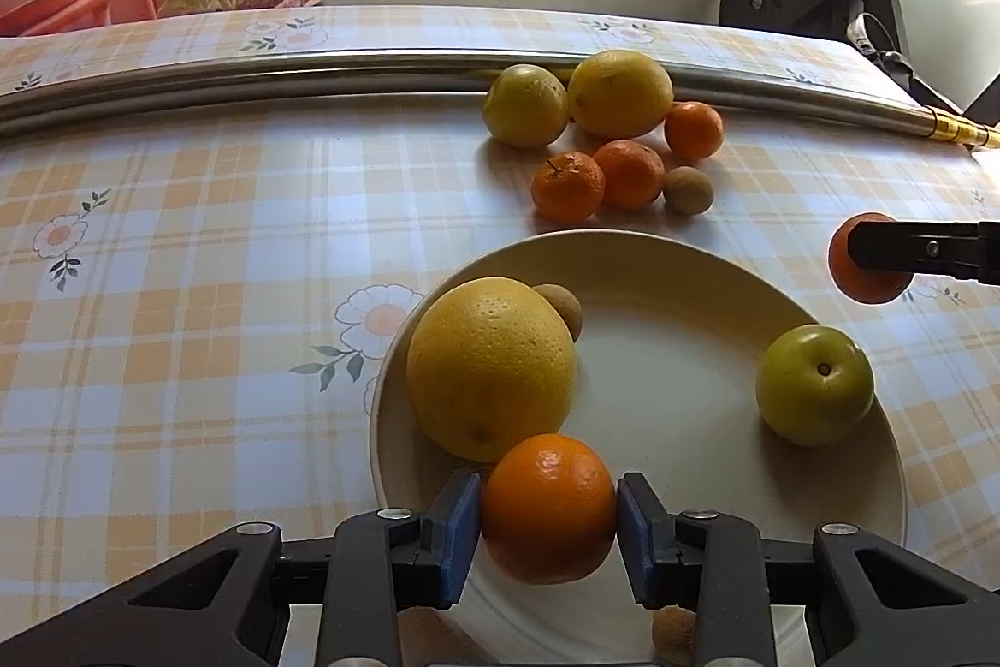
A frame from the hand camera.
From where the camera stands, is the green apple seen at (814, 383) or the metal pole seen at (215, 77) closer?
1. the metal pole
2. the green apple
2
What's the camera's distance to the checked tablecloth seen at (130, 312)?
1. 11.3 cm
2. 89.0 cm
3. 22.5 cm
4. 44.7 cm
3
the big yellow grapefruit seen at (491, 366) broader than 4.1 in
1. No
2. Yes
1
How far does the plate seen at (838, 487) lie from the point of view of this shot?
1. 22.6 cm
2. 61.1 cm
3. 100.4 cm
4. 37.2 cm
1
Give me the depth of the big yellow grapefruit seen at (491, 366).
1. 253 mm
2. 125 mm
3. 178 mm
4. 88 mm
3
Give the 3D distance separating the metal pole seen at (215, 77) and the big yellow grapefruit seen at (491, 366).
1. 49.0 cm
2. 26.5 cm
2
